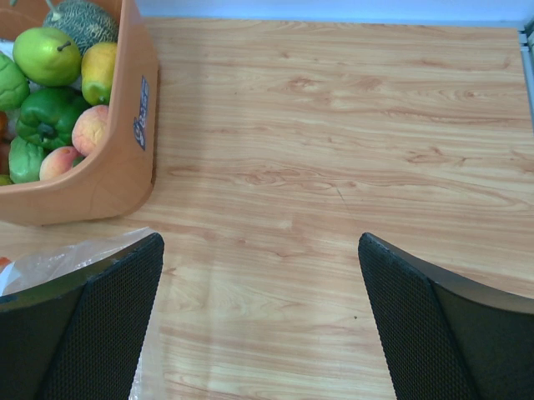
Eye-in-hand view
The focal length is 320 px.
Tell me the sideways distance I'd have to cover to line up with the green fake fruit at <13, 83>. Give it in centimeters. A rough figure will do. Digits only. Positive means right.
-30
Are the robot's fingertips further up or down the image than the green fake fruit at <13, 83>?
down
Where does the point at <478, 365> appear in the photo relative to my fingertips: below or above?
below
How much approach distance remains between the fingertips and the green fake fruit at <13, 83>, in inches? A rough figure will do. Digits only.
11
